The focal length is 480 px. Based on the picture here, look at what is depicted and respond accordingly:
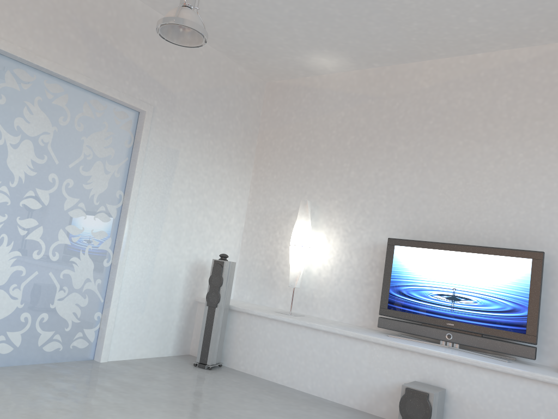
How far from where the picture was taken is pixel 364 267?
5104 mm

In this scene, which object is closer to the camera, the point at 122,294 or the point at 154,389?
the point at 154,389

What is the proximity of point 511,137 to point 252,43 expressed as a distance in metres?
2.84

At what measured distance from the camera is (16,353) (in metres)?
4.04

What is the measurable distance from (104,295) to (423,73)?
13.0ft

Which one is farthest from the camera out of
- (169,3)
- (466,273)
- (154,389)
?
(169,3)

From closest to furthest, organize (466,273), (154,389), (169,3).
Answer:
(154,389) → (466,273) → (169,3)

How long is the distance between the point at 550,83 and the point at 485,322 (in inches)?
87.5

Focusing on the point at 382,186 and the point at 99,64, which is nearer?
the point at 99,64

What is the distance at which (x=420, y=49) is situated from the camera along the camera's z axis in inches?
193

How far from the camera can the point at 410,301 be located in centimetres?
451

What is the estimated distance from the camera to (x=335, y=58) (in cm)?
539

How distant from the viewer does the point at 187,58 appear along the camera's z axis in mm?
5271

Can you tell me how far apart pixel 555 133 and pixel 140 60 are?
3931 millimetres

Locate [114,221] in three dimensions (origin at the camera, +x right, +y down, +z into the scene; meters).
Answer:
(-1.61, 0.11, 4.74)

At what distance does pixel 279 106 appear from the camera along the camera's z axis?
244 inches

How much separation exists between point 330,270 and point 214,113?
2245 millimetres

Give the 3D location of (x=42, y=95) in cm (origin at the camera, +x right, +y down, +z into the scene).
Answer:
(-201, -97, 411)

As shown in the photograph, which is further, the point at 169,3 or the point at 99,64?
the point at 169,3

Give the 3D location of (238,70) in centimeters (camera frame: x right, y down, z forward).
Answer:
(-49, -171, 595)

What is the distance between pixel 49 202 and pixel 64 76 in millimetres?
1093

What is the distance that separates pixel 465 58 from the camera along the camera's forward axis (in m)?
4.88

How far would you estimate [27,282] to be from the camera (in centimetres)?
409
